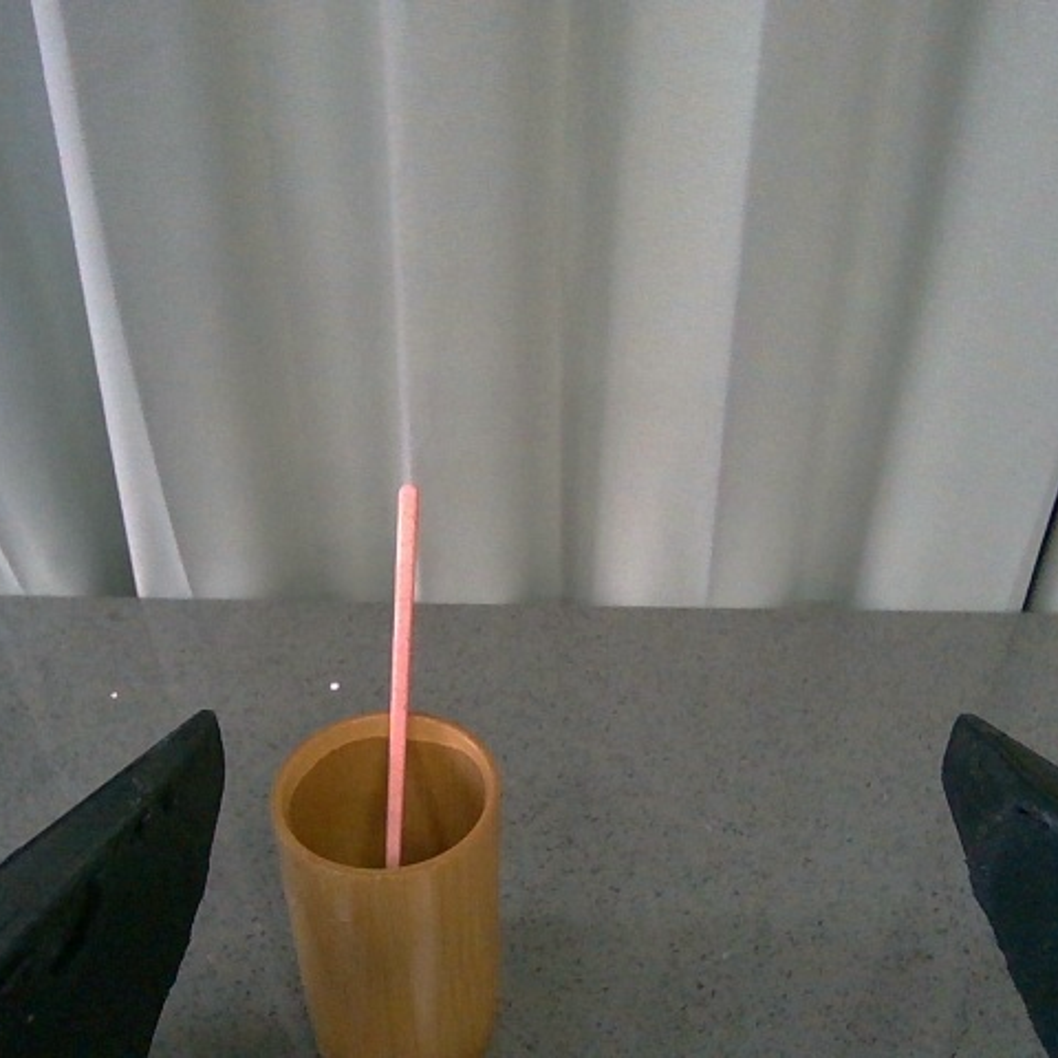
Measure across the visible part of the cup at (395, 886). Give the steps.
Real size: about 7.4 cm
Edge pixels: (283, 886), (497, 886)
Apparent size = 497 - 283 = 214 px
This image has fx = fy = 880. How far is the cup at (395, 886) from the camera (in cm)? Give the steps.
Distance = focal length * real size / apparent size = 880 * 7.4 / 214 = 30.4 cm
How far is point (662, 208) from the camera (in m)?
0.503
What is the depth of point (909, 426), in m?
0.570
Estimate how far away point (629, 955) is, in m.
0.393
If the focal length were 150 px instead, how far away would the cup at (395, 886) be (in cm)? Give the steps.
Distance = focal length * real size / apparent size = 150 * 7.4 / 214 = 5.2 cm
